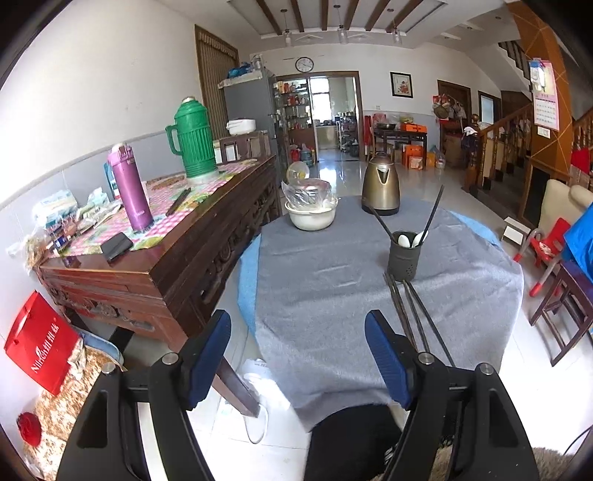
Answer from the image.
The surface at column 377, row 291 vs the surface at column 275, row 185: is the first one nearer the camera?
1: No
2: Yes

2: Yes

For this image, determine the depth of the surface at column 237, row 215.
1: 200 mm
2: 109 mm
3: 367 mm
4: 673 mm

4: 673 mm

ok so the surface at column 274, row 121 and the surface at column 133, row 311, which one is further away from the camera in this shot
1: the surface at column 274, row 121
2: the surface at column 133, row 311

1: the surface at column 274, row 121

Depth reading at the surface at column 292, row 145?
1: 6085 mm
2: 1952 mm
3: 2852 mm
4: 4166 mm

4: 4166 mm

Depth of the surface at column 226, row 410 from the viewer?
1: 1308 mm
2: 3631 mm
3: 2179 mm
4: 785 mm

4: 785 mm

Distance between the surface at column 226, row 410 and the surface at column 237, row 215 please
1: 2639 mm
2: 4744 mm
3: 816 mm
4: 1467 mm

3: 816 mm

